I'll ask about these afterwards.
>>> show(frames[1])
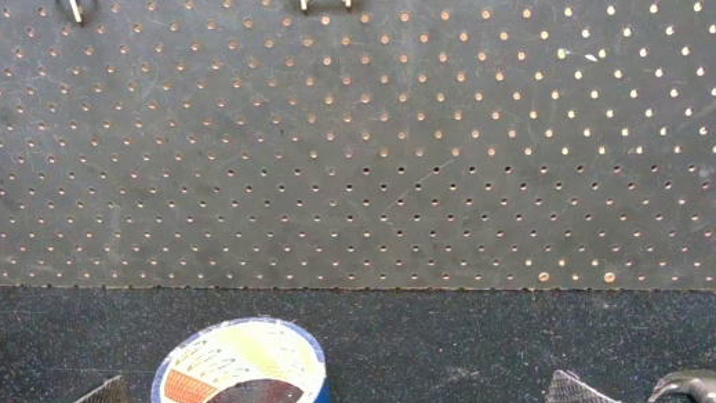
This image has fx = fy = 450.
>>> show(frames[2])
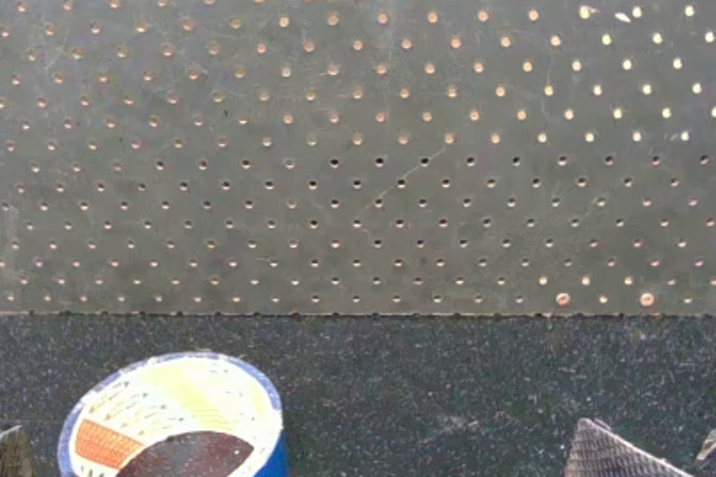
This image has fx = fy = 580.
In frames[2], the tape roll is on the left.
